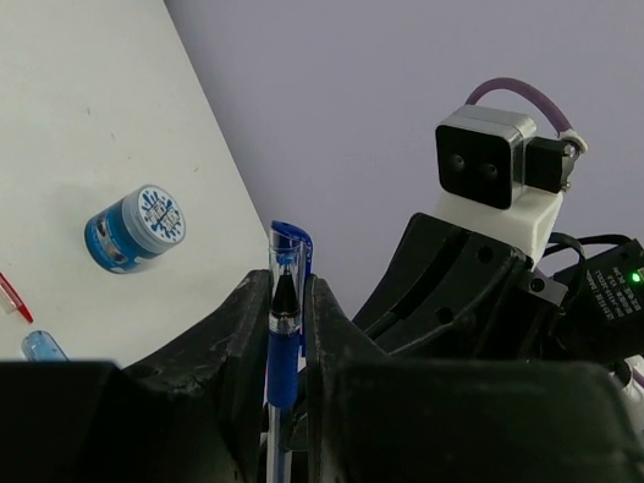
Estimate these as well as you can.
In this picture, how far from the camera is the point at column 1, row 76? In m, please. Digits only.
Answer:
0.428
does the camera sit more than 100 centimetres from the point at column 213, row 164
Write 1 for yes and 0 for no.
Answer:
0
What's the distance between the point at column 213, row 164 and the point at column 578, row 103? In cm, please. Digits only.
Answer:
52.4
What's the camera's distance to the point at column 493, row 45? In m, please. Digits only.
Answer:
0.686
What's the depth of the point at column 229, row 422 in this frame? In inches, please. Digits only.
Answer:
3.0
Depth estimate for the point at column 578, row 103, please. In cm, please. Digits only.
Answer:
66.0
